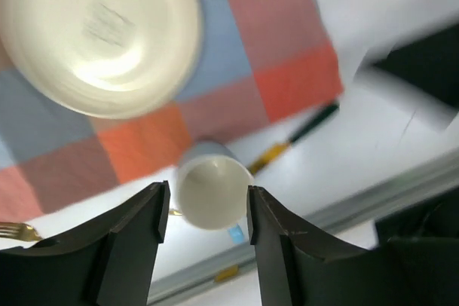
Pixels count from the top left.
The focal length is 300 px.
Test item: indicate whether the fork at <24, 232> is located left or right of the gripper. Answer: left
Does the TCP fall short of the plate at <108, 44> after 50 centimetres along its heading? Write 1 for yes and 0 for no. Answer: 0
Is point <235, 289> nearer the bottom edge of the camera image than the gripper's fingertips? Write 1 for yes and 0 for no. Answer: 1
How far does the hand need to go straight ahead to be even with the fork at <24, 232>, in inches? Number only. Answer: 3.3
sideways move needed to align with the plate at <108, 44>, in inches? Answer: left: 4.7
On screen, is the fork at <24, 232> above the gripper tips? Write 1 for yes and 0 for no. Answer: 0
